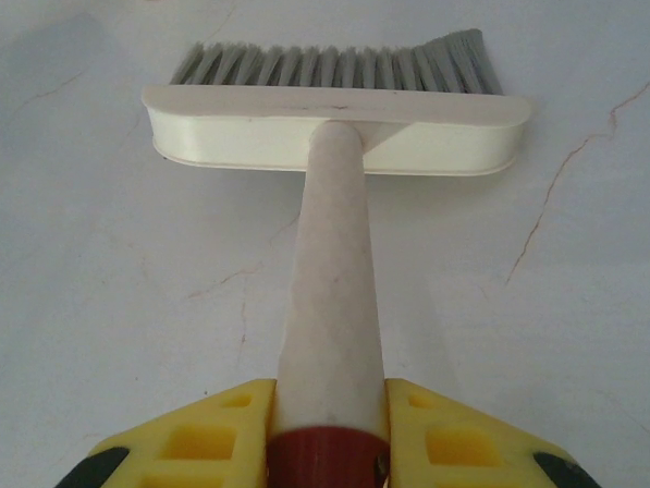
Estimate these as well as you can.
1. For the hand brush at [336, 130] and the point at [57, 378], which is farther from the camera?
point at [57, 378]
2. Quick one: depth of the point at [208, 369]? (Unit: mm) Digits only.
208
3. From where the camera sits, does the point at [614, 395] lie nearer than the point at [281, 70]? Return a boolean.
True
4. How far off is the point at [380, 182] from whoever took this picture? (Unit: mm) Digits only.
210
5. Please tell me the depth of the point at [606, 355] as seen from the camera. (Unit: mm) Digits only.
149
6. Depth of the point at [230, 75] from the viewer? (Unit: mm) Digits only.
192
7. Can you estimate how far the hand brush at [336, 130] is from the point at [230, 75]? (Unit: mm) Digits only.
72
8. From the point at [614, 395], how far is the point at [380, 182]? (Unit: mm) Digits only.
127
